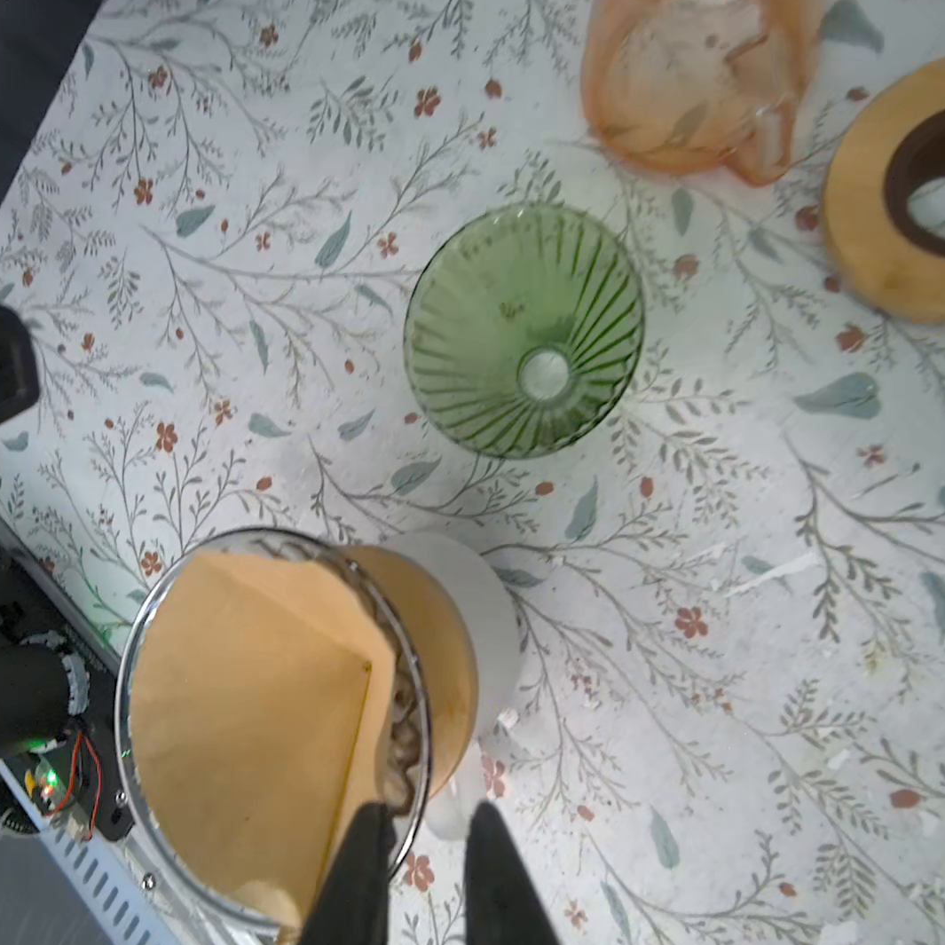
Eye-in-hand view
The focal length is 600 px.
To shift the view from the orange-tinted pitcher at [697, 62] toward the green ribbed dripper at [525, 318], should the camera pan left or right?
left
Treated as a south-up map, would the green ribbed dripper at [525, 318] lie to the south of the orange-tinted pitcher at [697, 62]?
no
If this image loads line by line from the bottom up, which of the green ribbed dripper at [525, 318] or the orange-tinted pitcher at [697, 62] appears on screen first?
the green ribbed dripper
